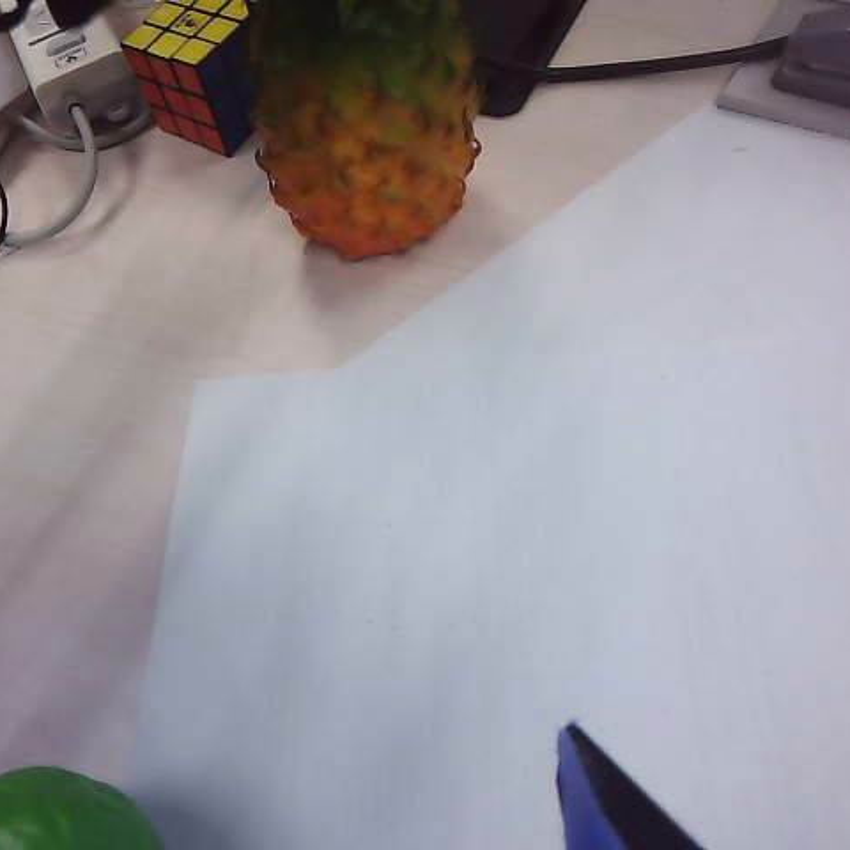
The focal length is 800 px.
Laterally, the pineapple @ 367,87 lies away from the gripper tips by 2.3 cm right.
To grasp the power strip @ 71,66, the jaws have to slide left.
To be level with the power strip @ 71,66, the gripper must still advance 42.2 cm.
